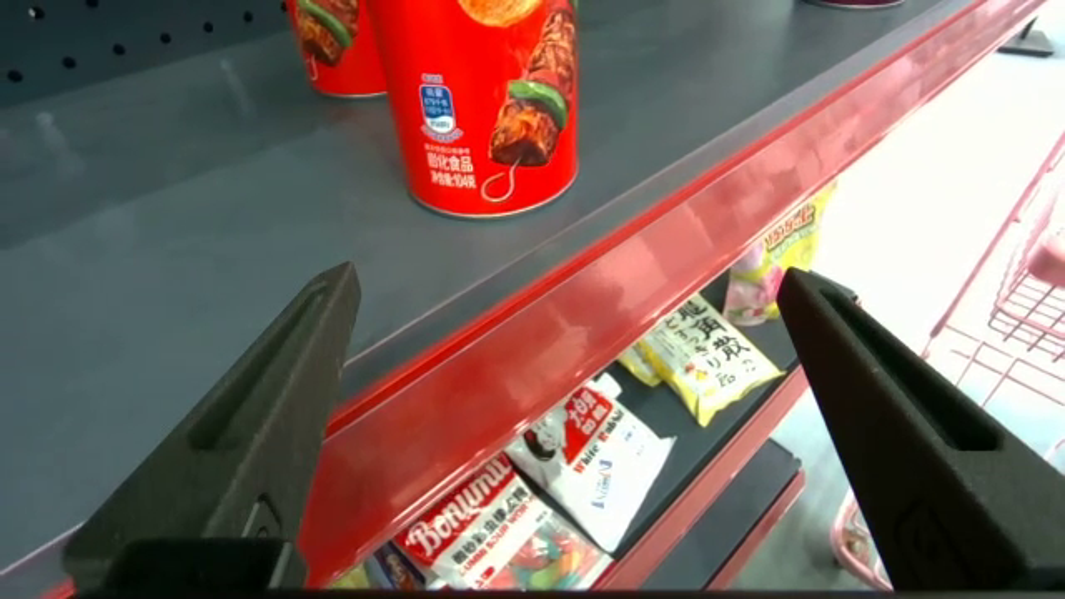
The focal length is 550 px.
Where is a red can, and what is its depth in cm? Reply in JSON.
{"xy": [483, 100], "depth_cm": 16.6}
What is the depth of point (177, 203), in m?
0.216
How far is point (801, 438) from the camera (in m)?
1.134
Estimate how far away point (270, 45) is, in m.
0.335
